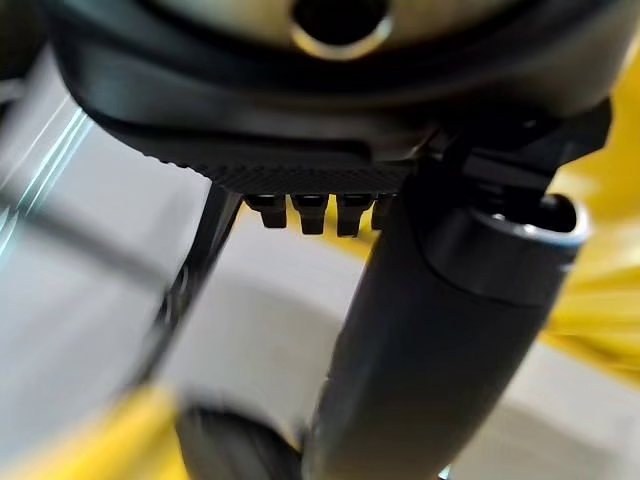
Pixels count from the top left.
**Question:** Depth of point (x=303, y=460) from the viewer (cm)? Roughly is fine. Digits only.
**Answer:** 10

**Question:** Depth of point (x=381, y=354) from the viewer (cm)? Roughly is fine. Digits only.
**Answer:** 6

**Question:** Depth of point (x=381, y=181) from the viewer (cm)? Roughly is fine. Digits only.
**Answer:** 8

